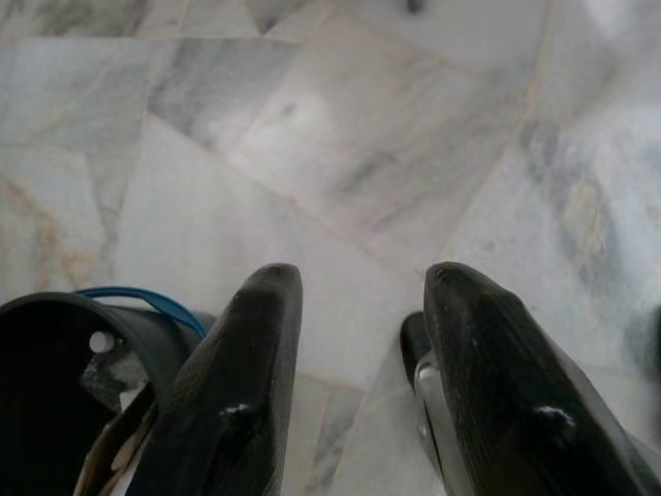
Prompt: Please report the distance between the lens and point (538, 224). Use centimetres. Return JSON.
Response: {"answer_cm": 60.5}

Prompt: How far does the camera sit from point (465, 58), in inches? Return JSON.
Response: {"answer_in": 25.7}

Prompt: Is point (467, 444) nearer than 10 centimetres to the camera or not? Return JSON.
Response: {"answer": true}

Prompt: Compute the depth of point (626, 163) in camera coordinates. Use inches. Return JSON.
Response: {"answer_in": 23.4}

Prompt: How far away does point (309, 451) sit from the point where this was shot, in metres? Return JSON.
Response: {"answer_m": 0.644}

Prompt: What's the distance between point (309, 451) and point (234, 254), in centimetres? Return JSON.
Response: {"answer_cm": 33.1}

